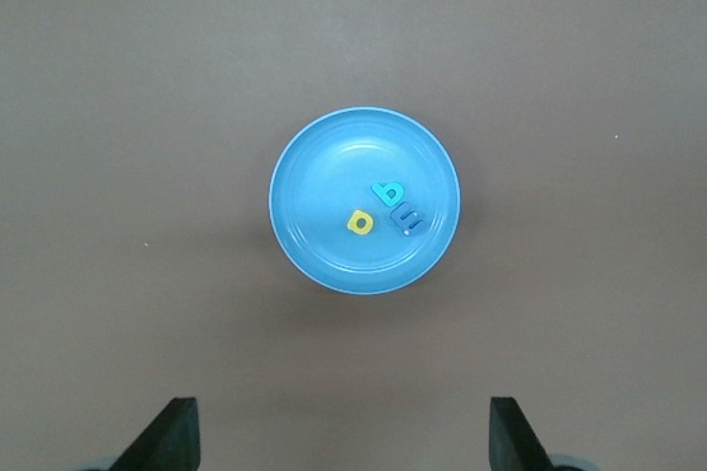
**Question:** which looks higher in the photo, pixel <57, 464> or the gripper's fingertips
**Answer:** The gripper's fingertips.

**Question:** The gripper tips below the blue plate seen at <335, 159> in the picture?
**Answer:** Yes.

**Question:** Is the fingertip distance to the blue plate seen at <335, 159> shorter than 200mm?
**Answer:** No.

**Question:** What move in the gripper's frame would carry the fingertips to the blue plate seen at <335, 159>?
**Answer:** 34mm left, then 96mm up, then 367mm forward.

